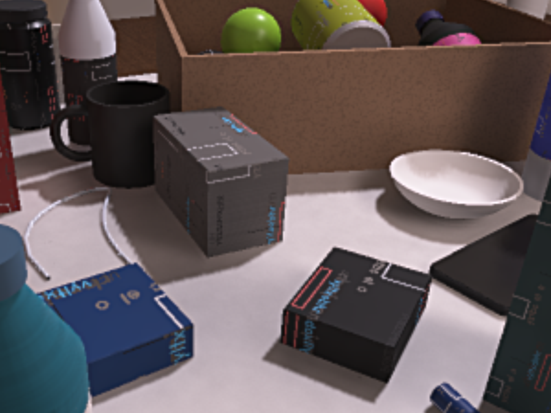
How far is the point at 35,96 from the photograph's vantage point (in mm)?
684

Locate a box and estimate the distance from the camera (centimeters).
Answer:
(357, 312), 40.4 centimeters

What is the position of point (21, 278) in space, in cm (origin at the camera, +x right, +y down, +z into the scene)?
(-8.1, 2.3, 19.5)

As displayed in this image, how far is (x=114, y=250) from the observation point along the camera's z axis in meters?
0.497

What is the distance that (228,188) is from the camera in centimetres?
47.6

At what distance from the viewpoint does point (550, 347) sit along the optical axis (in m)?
0.351

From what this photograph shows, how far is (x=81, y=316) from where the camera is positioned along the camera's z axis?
38.0 centimetres

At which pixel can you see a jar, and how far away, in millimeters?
[26,61], 663 millimeters

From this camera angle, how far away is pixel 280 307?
0.449 meters

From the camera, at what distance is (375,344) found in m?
0.382

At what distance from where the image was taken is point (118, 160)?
1.897 feet
